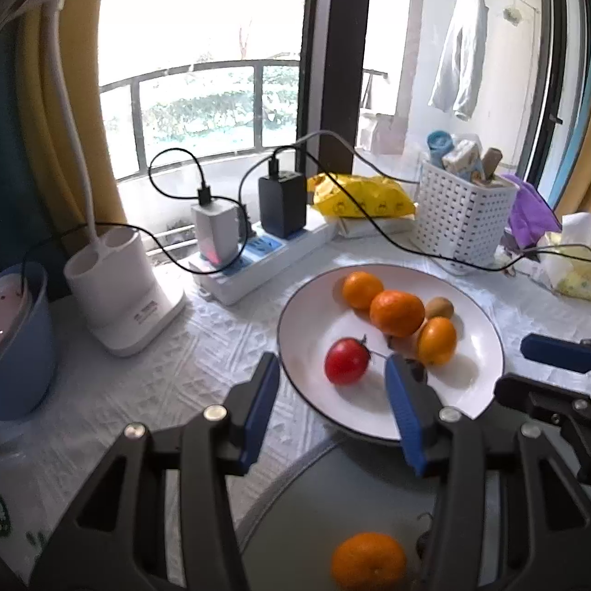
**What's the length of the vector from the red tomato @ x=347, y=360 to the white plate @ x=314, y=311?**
distance from the red tomato @ x=347, y=360 to the white plate @ x=314, y=311 is roughly 6.9 centimetres

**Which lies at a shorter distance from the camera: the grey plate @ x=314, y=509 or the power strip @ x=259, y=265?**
Between the grey plate @ x=314, y=509 and the power strip @ x=259, y=265, the lens is nearest to the grey plate.

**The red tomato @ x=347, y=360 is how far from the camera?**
The camera sees the red tomato @ x=347, y=360 at a depth of 17.9 centimetres.

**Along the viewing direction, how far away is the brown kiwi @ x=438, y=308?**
In this image, the depth of the brown kiwi @ x=438, y=308 is roughly 23.2 centimetres.

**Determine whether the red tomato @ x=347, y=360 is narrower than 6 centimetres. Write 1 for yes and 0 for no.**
1

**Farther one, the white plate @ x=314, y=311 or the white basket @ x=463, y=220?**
Between the white basket @ x=463, y=220 and the white plate @ x=314, y=311, the one that lies farther from the camera is the white basket.

